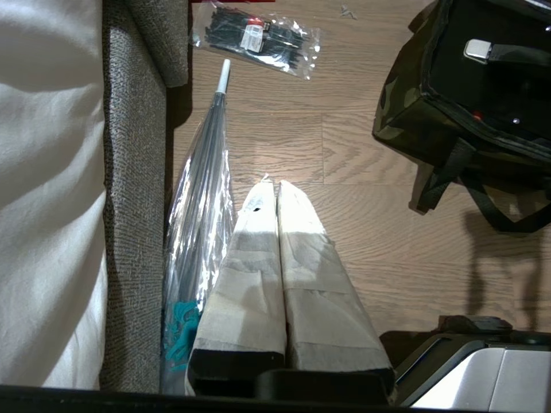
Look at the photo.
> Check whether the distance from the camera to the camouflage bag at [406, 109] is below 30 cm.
No.
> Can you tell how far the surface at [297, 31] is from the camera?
70.7 cm.
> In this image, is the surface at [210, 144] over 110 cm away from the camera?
No.
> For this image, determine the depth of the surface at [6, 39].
17.8 cm.
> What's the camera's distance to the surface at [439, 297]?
65.2 cm.
